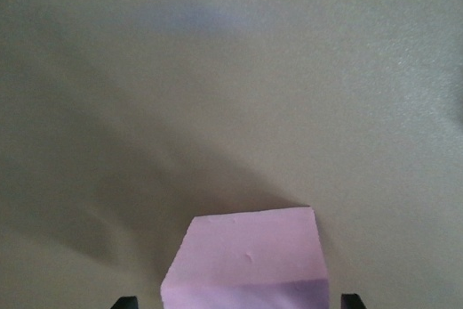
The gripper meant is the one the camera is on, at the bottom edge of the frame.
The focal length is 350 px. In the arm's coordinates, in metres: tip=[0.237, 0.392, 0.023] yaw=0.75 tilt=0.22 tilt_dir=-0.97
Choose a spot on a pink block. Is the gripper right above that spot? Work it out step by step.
Pink block: at (248, 302)
Spot straight below the gripper: (240, 300)
Offset right in the picture ≈ 0.006 m
Offset up in the picture ≈ 0.024 m
Picture right, in the arm's axes = (cos(yaw), sin(yaw)) = (cos(0.75), sin(0.75)) = (0.732, 0.682)
Picture up, in the arm's axes = (-sin(yaw), cos(yaw)) = (-0.682, 0.732)
Move = offset right × picture right + offset up × picture up = 0.006 × (0.732, 0.682) + 0.024 × (-0.682, 0.732) = (-0.012, 0.022) m
Target = tip + move = (0.237, 0.392) + (-0.012, 0.022) = (0.225, 0.414) m
Distance to move = √((-0.012)² + 0.022²) = 0.025 m
Lined up (within 0.02 m)? 0.025 ≥ 0.02, so no
